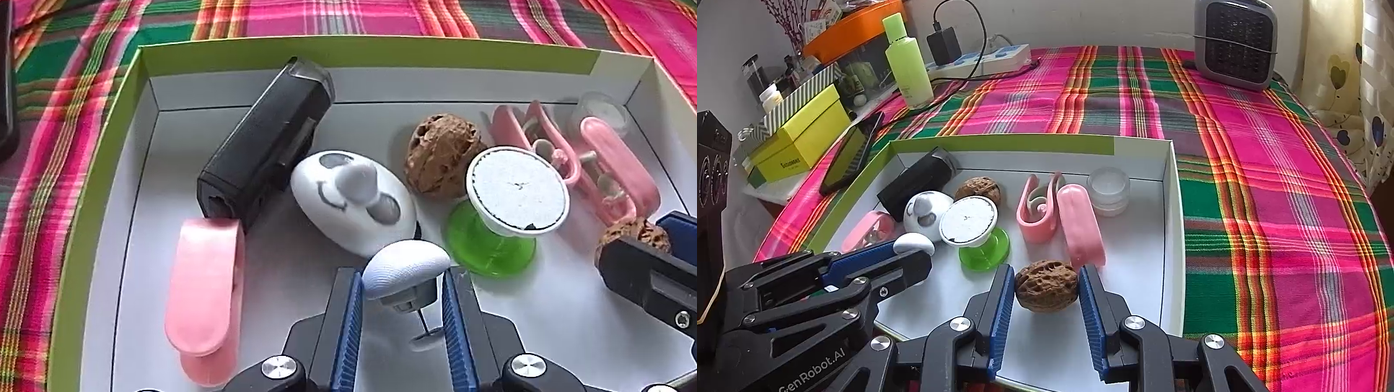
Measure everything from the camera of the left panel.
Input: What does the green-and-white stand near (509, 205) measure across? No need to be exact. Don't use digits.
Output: Three centimetres
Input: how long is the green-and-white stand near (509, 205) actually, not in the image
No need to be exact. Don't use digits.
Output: Four centimetres
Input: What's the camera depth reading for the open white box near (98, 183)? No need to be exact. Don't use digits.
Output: Eleven centimetres
